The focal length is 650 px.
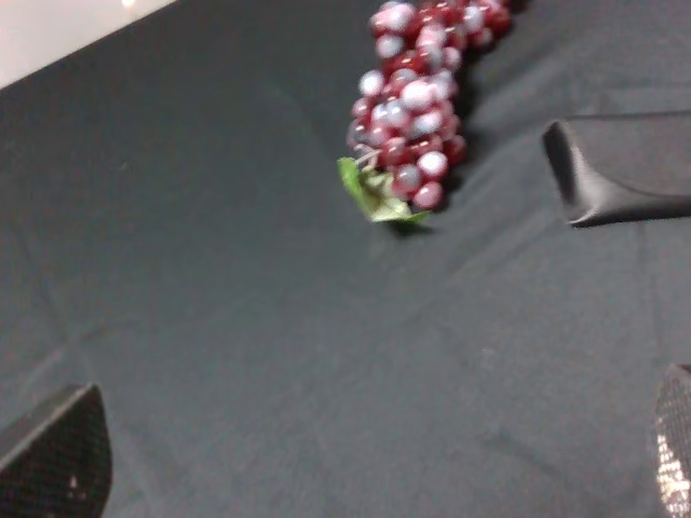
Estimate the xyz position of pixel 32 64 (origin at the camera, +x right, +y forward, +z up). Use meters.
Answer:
(-0.261, 0.553, 0.161)

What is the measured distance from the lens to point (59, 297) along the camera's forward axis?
0.449m

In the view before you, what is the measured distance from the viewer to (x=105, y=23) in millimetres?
564

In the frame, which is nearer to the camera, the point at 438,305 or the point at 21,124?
the point at 438,305

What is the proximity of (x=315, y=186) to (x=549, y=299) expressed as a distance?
17.7 cm

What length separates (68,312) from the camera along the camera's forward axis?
0.442m

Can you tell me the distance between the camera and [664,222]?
17.10 inches

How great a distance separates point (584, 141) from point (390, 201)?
133 mm

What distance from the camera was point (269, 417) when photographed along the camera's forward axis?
0.397 metres

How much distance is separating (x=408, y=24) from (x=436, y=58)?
0.138 ft

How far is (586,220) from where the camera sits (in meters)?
0.433

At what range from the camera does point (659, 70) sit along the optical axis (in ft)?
1.616

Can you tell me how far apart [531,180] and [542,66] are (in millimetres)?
106

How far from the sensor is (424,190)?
43.8cm

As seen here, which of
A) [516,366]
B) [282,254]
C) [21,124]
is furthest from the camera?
[21,124]

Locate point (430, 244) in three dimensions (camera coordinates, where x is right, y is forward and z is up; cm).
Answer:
(5.7, 44.1, 0.8)

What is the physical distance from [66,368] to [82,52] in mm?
281

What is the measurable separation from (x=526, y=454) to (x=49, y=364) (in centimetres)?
30.0

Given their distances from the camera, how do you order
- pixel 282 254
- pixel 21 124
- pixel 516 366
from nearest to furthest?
pixel 516 366 < pixel 282 254 < pixel 21 124

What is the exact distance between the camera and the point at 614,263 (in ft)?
1.388

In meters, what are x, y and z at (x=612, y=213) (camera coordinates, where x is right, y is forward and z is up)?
(0.174, 0.430, 0.028)

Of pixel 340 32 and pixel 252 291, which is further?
pixel 340 32

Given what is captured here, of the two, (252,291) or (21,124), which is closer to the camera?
(252,291)
